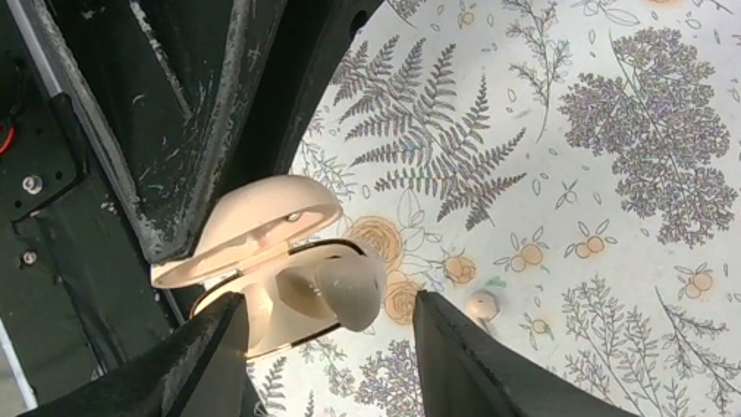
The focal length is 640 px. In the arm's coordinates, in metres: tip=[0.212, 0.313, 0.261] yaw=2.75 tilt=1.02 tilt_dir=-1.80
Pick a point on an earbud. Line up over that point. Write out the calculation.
Earbud: at (329, 289)
Where the gripper would land: (338, 302)
Offset right in the image ~ -0.002 m
Offset up in the image ~ 0.004 m
Image right, in the arm's axes = (cos(yaw), sin(yaw)) = (cos(2.75), sin(2.75)) = (-0.924, 0.382)
Image up, in the arm's axes = (-sin(yaw), cos(yaw)) = (-0.382, -0.924)
Move = offset right * image right + offset up * image up = -0.002 * (-0.924, 0.382) + 0.004 * (-0.382, -0.924) = (0.000, -0.004) m
Goal = tip + move = (0.212, 0.313) + (0.000, -0.004) = (0.212, 0.309) m
Distance to move = sqrt(0.000**2 + (-0.004)**2) = 0.004 m
Lined up before the move (within 0.02 m)? 0.004 < 0.02, so yes
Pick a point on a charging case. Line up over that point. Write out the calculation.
Charging case: at (286, 206)
Where the gripper would land: (338, 302)
Offset right in the image ~ -0.008 m
Offset up in the image ~ 0.023 m
Image right, in the arm's axes = (cos(yaw), sin(yaw)) = (cos(2.75), sin(2.75)) = (-0.924, 0.382)
Image up, in the arm's axes = (-sin(yaw), cos(yaw)) = (-0.382, -0.924)
Move = offset right * image right + offset up * image up = -0.008 * (-0.924, 0.382) + 0.023 * (-0.382, -0.924) = (-0.001, -0.024) m
Goal = tip + move = (0.212, 0.313) + (-0.001, -0.024) = (0.211, 0.289) m
Distance to move = sqrt((-0.001)**2 + (-0.024)**2) = 0.024 m
Lined up before the move (within 0.02 m)? 0.024 >= 0.02, so no
